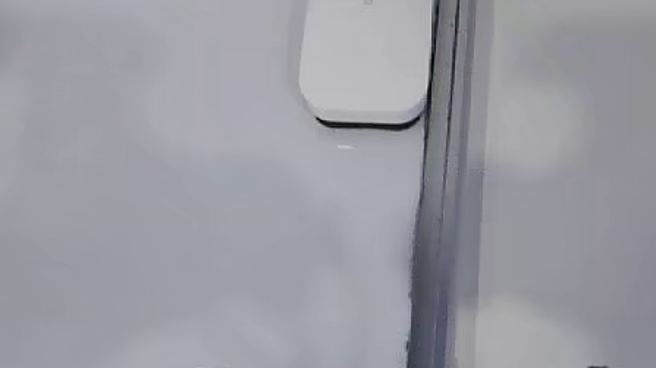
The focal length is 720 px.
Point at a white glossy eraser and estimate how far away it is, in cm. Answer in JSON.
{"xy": [370, 6], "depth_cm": 37.0}
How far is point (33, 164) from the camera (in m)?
0.367
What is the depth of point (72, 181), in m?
0.362
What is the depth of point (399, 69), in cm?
35.3
